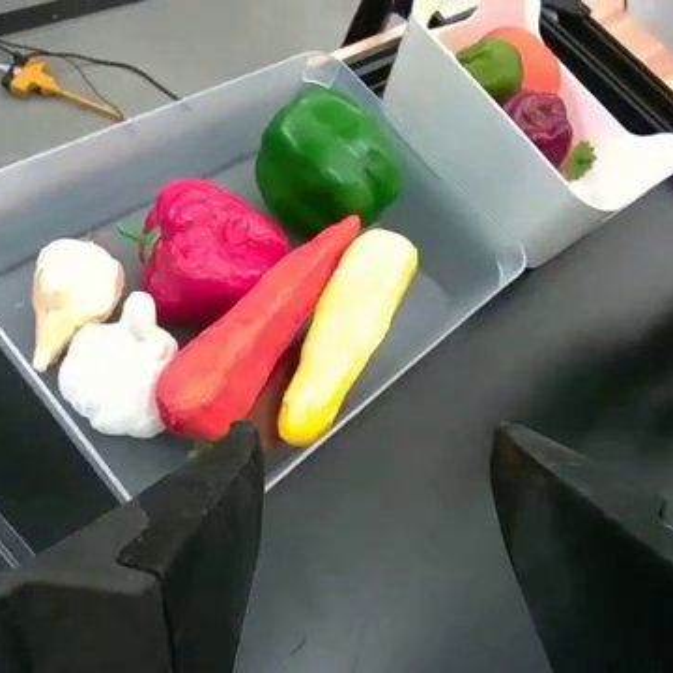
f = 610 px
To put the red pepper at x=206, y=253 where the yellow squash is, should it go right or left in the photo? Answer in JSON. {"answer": "right"}
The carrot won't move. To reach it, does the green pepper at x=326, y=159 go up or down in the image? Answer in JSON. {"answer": "down"}
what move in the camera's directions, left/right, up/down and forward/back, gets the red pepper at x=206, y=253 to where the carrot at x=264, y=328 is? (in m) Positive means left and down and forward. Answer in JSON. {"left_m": -0.029, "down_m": 0.036, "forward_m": -0.011}
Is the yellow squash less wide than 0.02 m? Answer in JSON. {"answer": false}
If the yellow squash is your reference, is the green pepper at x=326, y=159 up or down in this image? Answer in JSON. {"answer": "up"}
